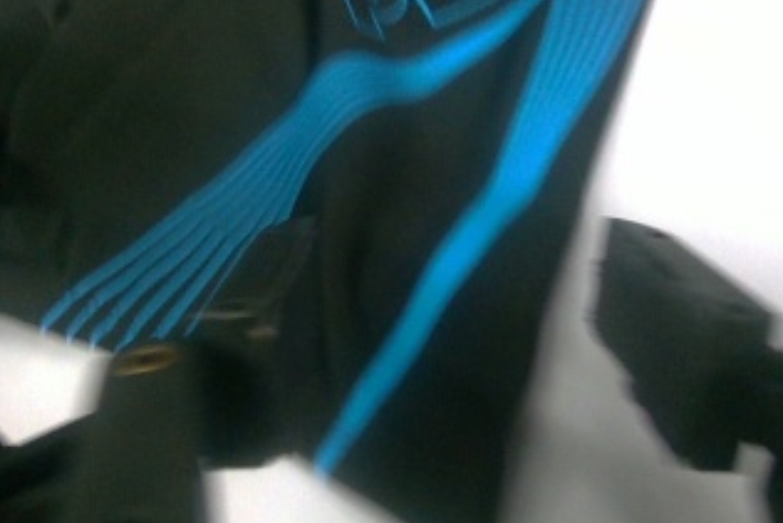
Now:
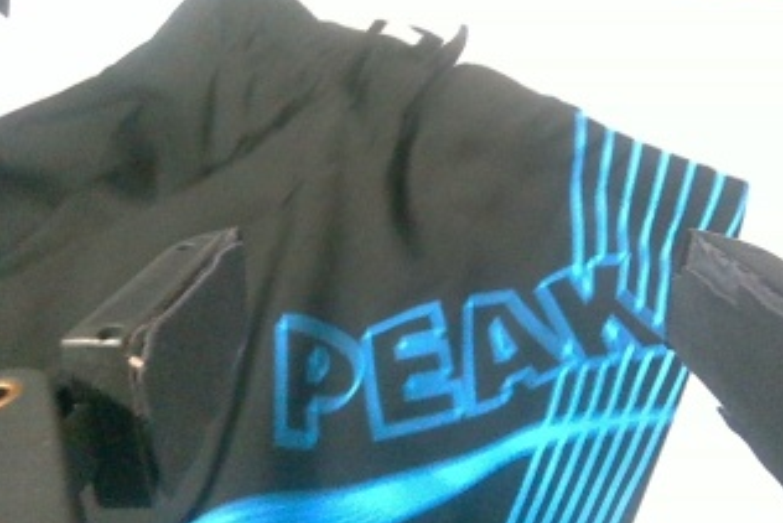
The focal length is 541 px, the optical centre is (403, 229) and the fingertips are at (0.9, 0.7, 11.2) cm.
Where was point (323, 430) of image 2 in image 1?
[387, 34]
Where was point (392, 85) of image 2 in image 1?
out of view
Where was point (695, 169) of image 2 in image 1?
out of view
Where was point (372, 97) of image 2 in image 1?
out of view
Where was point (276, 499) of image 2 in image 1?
[371, 58]
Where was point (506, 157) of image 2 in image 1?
out of view
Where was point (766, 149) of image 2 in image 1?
out of view
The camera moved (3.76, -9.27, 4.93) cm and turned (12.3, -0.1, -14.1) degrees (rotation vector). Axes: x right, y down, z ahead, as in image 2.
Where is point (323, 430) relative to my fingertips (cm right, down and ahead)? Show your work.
Match in image 1: (387, 34)
Lens distortion: small
With the camera's turn undone = (387, 34) rotated by (-12.3, 0.1, 14.1) degrees = (420, 158)
Parallax in y = 158 - 430 = -272 px
Pixels from centre = 158 - 229 = -71 px
Depth = (focal length · move down - pixels from centre · move ahead) / parallax = (541 · (-9.27) - (-71) · 4.93) / (-272) = (-5015.07 - (-350.03)) / (-272) = -4665.04 / (-272) = 17.2 cm
Right of the camera = (x - centre x) · depth / focal length = (323 - 403) · 17.2 / 541 = -2.5 cm
Down from the camera = (y - centre y) · depth / focal length = (430 - 229) · 17.2 / 541 = 6.4 cm
Offset = (right, down, depth) - fingertips = (-2.5, 6.4, 17.2) - (0.9, 0.7, 11.2) = (-3.4, 5.7, 6.0) cm
Would the fingertips close on that exact spot? no
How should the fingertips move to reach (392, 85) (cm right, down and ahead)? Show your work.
Match in image 1: out of view, so can't triangulate
Depth by eye ≈ 28.2 cm
Right of the camera = (x - centre x) · depth / focal length = (392 - 403) · 28.2 / 541 = -0.6 cm
Down from the camera = (y - centre y) · depth / focal length = (85 - 229) · 28.2 / 541 = -7.5 cm
Offset = (right, down, depth) - fingertips = (-0.6, -7.5, 28.2) - (0.9, 0.7, 11.2) = (-1.5, -8.2, 17.0) cm
Would the fingertips close on that exact spot? no
